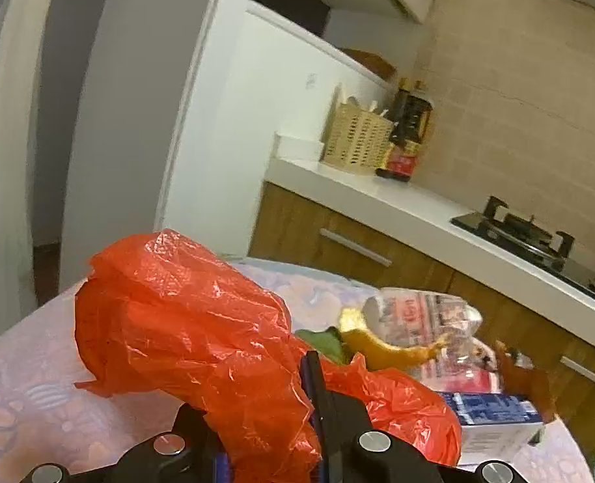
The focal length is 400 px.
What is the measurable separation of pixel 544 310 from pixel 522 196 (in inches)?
24.49

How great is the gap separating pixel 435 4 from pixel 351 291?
1.072m

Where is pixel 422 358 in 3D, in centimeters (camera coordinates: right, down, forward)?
(10.6, 9.6, 31.2)

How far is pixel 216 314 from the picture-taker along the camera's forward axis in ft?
0.305

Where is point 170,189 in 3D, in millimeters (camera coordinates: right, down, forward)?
(-192, -81, 584)

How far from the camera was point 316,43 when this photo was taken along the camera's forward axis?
2.389 ft

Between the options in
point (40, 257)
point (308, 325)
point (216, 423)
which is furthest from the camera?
point (40, 257)

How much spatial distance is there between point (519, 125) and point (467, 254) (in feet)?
2.206

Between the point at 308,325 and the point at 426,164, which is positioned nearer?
the point at 308,325

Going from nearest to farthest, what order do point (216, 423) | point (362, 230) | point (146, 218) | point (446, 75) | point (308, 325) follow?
point (216, 423), point (308, 325), point (146, 218), point (362, 230), point (446, 75)

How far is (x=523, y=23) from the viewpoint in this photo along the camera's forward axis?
0.939 m

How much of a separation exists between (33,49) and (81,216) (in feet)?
1.192

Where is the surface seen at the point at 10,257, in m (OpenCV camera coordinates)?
(-0.609, 0.024, 0.692)

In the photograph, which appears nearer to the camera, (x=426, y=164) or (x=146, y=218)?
(x=146, y=218)

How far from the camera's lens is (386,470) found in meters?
0.065

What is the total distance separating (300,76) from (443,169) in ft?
2.016

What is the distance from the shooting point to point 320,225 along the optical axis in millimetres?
738

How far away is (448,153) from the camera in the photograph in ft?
3.741

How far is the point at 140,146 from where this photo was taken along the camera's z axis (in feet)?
1.968

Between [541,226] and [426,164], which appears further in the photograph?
[426,164]

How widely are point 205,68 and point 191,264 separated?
0.513m

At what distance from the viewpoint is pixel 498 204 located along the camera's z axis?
84.5 centimetres

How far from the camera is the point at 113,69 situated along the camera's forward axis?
0.629 m
